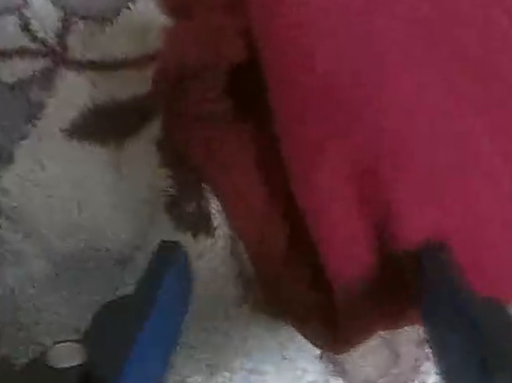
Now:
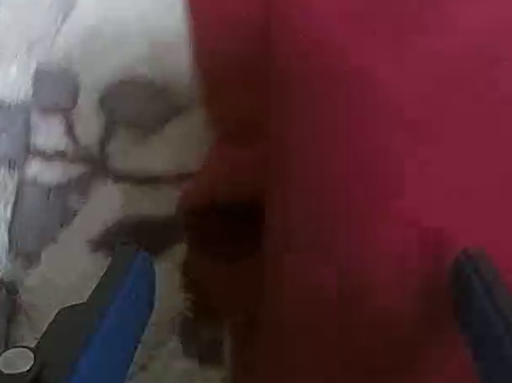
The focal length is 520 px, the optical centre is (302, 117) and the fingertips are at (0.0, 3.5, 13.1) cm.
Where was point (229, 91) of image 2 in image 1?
out of view
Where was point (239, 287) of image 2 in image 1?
[220, 154]
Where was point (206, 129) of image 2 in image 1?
[163, 13]
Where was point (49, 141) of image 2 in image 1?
[6, 39]
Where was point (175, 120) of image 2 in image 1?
[130, 7]
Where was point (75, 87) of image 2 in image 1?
out of view
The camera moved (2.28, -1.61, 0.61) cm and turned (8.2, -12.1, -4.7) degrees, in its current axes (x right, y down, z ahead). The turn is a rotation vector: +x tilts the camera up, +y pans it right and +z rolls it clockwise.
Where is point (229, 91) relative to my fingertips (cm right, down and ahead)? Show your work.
In image 1: out of view, so can't triangulate
Depth by eye ~ 17.5 cm
Right of the camera = (x - centre x) * depth / focal length = (229 - 302) * 17.5 / 520 = -2.5 cm
Down from the camera = (y - centre y) * depth / focal length = (91 - 117) * 17.5 / 520 = -0.9 cm
Offset = (right, down, depth) - fingertips = (-2.5, -0.9, 17.5) - (0.0, 3.5, 13.1) = (-2.5, -4.4, 4.4) cm
Between the fingers? no
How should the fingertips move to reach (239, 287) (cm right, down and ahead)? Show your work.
In image 1: (220, 154)
Lens distortion: small
Without the rotation = (220, 154) rotated by (-8.2, 12.1, 4.7) degrees = (324, 227)
Shift in x = 324 - 239 = 85 px
Pixels from centre = 324 - 302 = 22 px
Depth = (focal length * move right - pixels from centre * move ahead) / shift = (520 * 2.28 - 22 * 0.61) / 85 = (1185.6 - 13.42) / 85 = 1172.18 / 85 = 13.8 cm
Right of the camera ~ -1.8 cm
Down from the camera ~ 4.8 cm
Offset = (right, down, depth) - fingertips = (-1.8, 4.8, 13.8) - (0.0, 3.5, 13.1) = (-1.8, 1.3, 0.7) cm
Between the fingers? maybe
